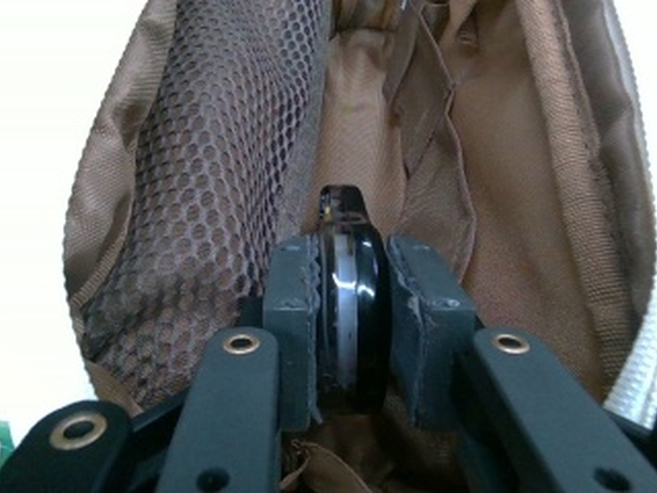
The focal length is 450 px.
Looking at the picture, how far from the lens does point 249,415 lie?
0.055 meters

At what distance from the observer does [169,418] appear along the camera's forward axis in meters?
0.064

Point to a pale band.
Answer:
(350, 298)

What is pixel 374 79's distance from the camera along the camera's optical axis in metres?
0.218

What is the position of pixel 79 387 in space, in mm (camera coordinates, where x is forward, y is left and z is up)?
(153, 88, -50)

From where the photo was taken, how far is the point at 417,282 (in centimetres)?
8.3

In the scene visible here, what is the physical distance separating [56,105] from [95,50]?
40 mm

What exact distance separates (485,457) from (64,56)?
0.851ft

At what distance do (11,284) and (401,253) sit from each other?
158 mm

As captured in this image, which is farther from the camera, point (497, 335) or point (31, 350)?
point (31, 350)

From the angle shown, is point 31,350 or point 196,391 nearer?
point 196,391

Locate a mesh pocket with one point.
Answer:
(208, 155)

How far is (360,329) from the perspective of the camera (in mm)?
89

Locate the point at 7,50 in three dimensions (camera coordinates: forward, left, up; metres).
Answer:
(0.226, 0.169, 0.103)

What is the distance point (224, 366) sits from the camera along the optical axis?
64mm

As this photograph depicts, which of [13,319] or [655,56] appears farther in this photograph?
[655,56]

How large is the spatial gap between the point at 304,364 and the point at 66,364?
4.83 inches

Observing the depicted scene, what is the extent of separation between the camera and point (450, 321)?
0.075 metres

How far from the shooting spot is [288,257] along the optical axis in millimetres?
93
